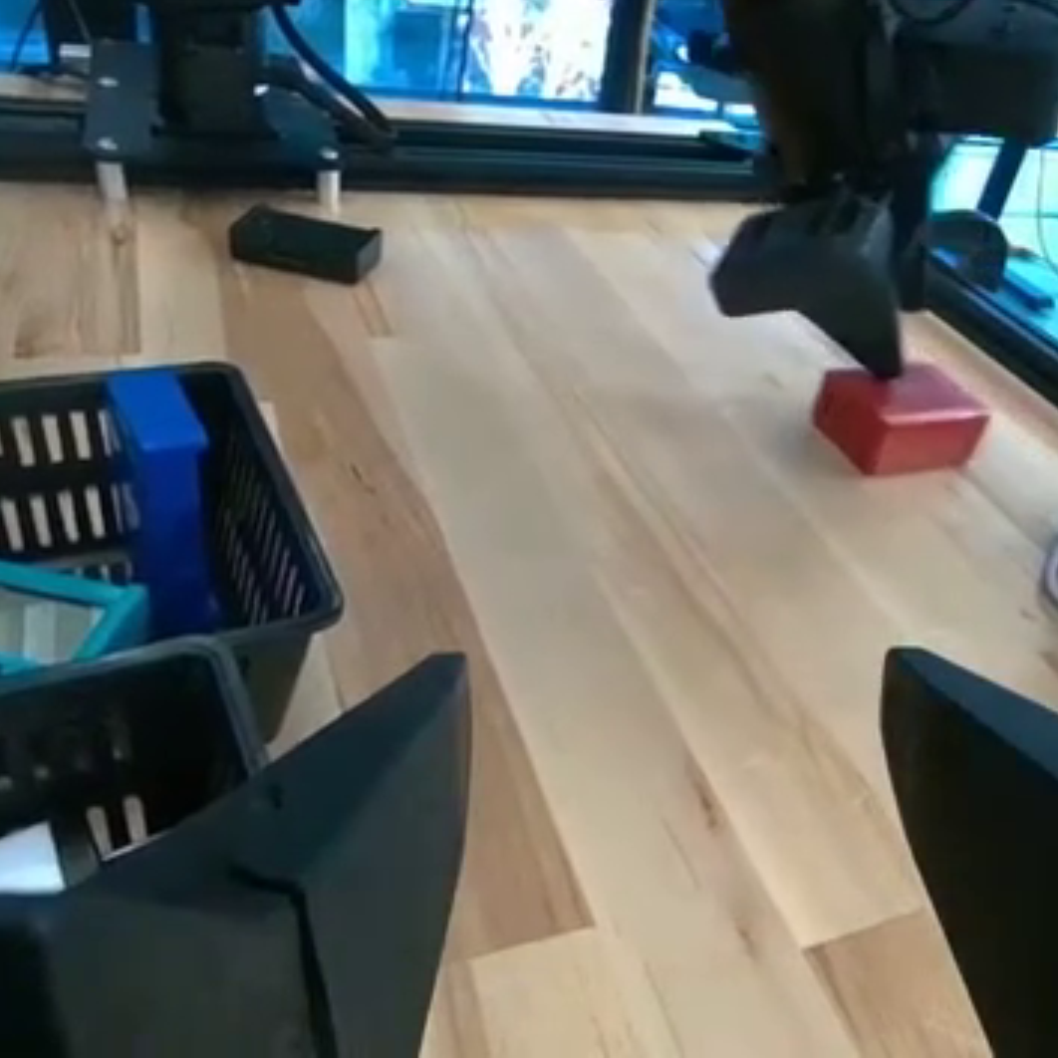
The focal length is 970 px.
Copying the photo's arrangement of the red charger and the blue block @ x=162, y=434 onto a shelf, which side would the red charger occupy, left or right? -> Right
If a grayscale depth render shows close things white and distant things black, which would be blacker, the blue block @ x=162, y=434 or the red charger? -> The red charger
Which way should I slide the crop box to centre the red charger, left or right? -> Right
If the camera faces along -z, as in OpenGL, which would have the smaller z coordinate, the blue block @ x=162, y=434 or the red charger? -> The red charger
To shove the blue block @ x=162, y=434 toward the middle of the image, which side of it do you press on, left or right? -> Left
